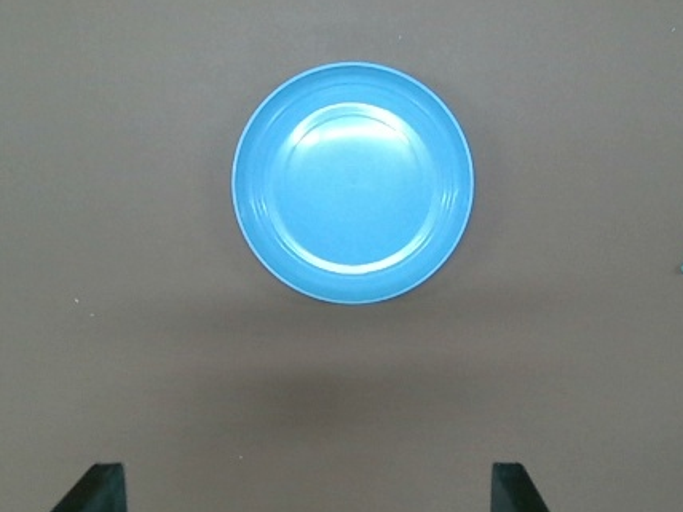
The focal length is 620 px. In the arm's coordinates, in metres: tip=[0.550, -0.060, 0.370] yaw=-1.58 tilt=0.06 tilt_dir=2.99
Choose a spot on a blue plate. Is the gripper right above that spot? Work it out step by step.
Blue plate: at (353, 160)
Going straight down, the gripper lands at: (341, 253)
Offset right in the picture ≈ 0.011 m
Offset up in the picture ≈ 0.078 m
Picture right, in the arm's axes = (cos(yaw), sin(yaw)) = (cos(-1.58), sin(-1.58)) = (-0.009, -1.000)
Picture up, in the arm's axes = (-sin(yaw), cos(yaw)) = (1.000, -0.009)
Move = offset right · picture right + offset up · picture up = 0.011 · (-0.009, -1.000) + 0.078 · (1.000, -0.009) = (0.078, -0.012) m
Target = tip + move = (0.550, -0.060) + (0.078, -0.012) = (0.628, -0.072) m
Length of the move = √(0.078² + (-0.012)²) = 0.079 m
Lined up (within 0.02 m)? 0.079 ≥ 0.02, so no
